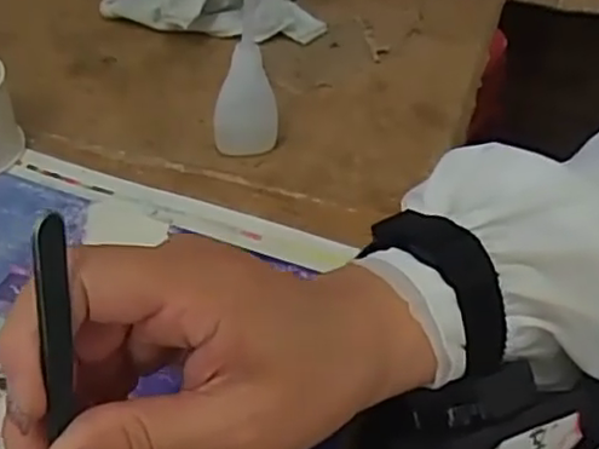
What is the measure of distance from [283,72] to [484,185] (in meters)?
0.196

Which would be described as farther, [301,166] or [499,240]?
[301,166]

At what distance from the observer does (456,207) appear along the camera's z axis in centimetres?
31.2

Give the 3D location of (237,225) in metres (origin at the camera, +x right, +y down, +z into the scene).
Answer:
(-0.031, 0.001, 0.375)

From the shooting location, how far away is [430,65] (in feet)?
1.638

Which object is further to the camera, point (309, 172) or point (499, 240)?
point (309, 172)

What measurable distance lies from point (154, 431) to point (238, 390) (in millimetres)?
26

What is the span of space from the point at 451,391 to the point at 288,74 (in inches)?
10.35

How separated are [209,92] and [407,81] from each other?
127 mm

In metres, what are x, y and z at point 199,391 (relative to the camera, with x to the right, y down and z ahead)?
(-0.029, 0.048, 0.213)

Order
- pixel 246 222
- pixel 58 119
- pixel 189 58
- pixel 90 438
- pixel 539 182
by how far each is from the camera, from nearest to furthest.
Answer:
pixel 90 438 < pixel 539 182 < pixel 246 222 < pixel 58 119 < pixel 189 58

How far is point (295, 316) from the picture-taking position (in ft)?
0.713

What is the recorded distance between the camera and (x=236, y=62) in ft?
1.229

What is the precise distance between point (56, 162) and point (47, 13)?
0.534 feet

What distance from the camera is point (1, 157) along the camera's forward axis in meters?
0.387

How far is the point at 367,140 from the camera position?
43.2cm

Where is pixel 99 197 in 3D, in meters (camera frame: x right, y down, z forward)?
(-0.104, -0.014, 0.381)

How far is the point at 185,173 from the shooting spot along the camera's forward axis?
401mm

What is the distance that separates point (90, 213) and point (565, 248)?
0.730 feet

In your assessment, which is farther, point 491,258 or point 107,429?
point 491,258

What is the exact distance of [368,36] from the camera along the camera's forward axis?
0.513 meters

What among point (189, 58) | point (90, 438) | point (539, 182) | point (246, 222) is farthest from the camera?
point (189, 58)

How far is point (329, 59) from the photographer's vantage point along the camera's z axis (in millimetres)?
491
